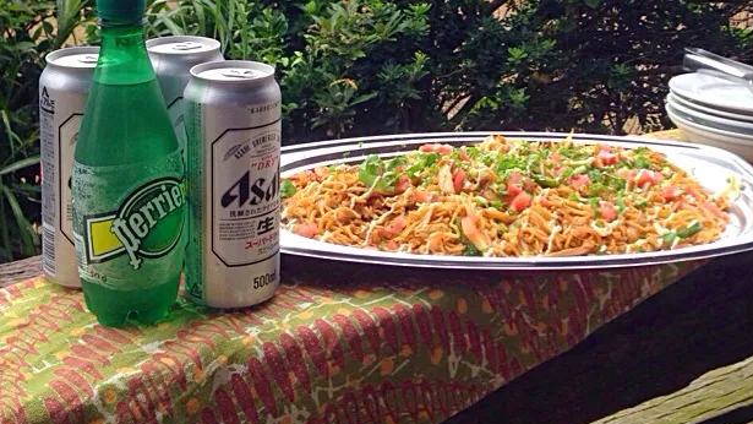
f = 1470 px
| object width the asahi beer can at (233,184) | 61mm |
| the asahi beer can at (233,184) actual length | 172mm |
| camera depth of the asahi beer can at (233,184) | 1013mm |
